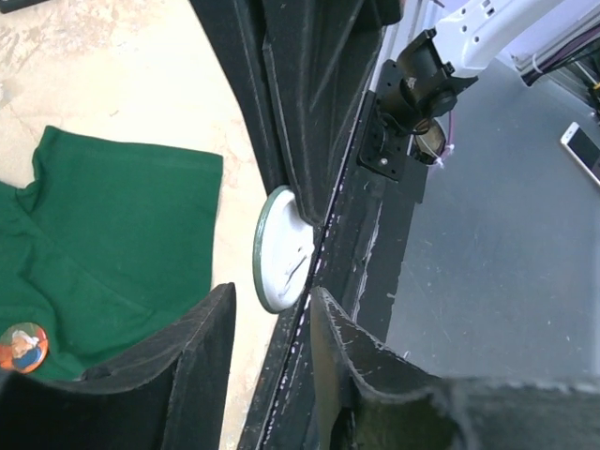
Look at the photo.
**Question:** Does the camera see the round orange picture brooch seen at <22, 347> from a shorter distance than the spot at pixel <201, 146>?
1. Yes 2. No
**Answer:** 1.

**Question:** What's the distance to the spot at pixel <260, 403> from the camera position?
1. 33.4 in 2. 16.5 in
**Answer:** 2.

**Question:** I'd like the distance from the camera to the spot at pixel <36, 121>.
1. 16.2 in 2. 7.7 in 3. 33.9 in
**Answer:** 1.

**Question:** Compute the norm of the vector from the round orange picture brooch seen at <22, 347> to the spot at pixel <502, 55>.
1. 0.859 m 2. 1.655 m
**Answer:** 1.

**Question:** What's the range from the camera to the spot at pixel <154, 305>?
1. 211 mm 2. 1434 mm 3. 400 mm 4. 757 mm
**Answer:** 3.

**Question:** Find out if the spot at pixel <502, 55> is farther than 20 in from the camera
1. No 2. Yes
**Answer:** 2.

